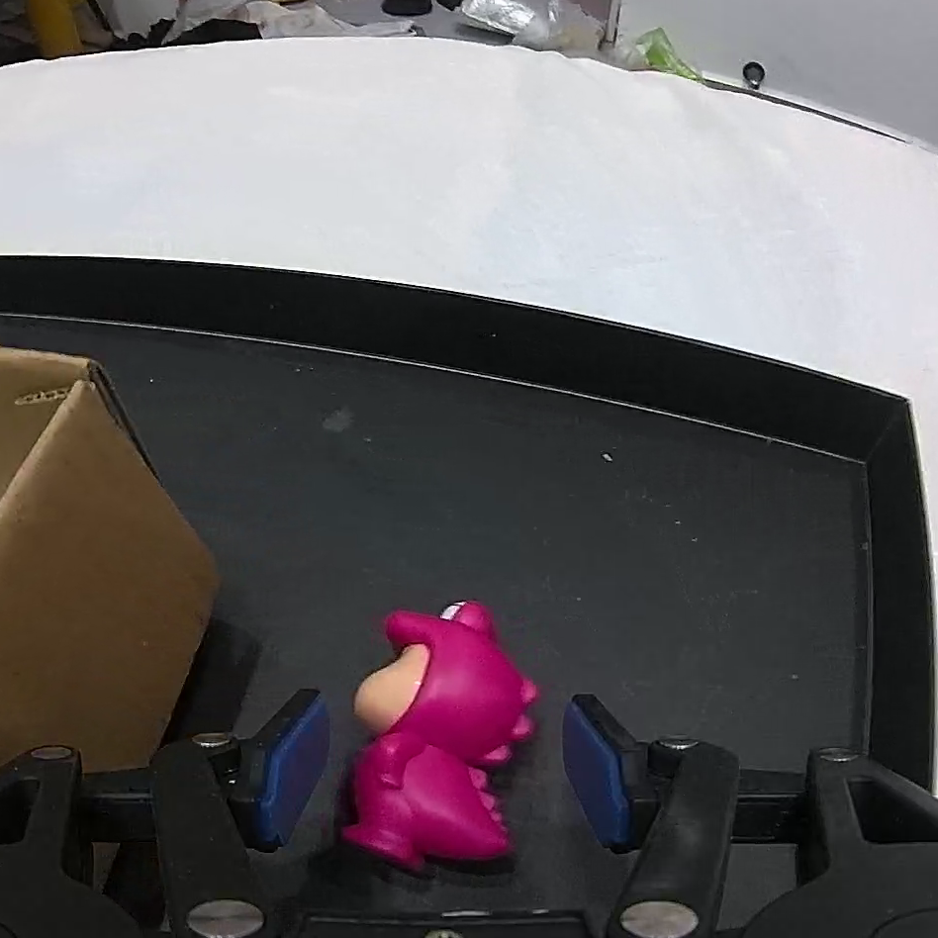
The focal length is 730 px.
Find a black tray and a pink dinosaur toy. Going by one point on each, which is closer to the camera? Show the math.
Black tray: at (689, 531), depth ≈ 22.1 cm
Pink dinosaur toy: at (447, 709), depth ≈ 16.3 cm
Compare the depths: 16.3 < 22.1
Closer: pink dinosaur toy
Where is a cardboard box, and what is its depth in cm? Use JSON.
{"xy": [67, 629], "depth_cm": 12.8}
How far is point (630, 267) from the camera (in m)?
0.28
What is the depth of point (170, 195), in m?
0.33
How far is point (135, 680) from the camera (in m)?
0.15
